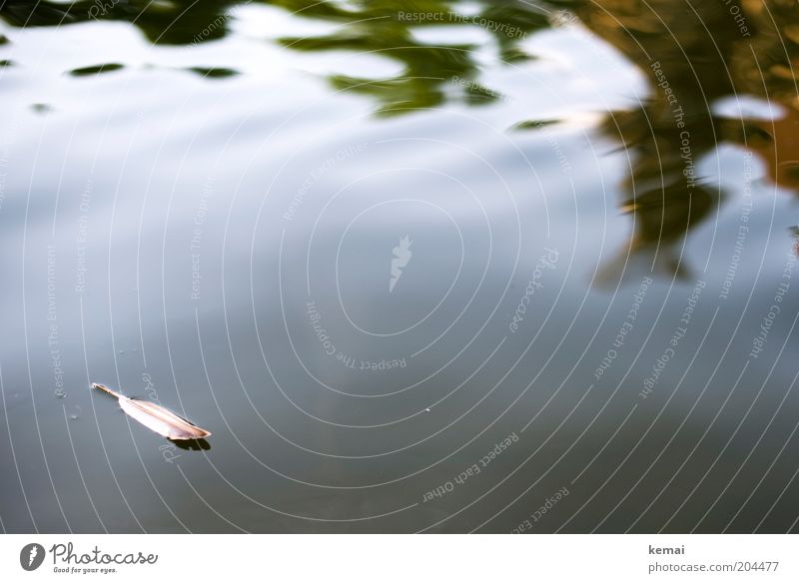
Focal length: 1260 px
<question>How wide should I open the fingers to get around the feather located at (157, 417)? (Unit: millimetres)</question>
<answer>22</answer>
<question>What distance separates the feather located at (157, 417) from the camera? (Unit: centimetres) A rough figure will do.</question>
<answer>116</answer>
